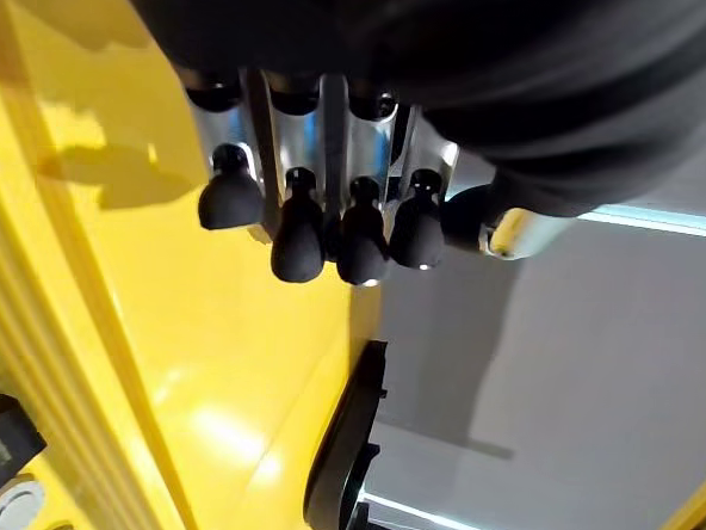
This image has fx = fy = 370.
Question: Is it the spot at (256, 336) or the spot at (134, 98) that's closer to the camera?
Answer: That's the spot at (134, 98).

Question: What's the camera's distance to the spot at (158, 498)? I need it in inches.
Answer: It's roughly 8.0 inches from the lens.

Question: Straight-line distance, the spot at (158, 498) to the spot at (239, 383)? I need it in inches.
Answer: 2.9 inches or so.

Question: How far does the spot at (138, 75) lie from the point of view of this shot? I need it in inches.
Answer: Looks like 5.5 inches.

